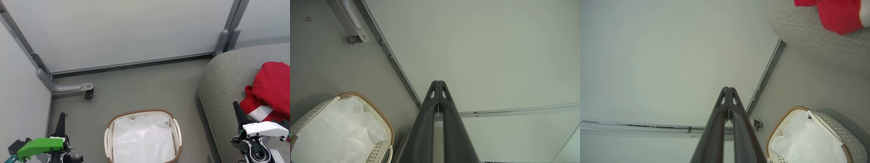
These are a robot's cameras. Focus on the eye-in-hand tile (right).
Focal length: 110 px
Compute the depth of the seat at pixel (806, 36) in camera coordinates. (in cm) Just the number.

20.3

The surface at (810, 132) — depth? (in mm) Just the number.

405

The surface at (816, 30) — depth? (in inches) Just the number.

6.9

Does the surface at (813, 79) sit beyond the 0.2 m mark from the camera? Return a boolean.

true

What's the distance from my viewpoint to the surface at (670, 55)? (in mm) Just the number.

578

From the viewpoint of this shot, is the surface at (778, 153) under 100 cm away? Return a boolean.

true

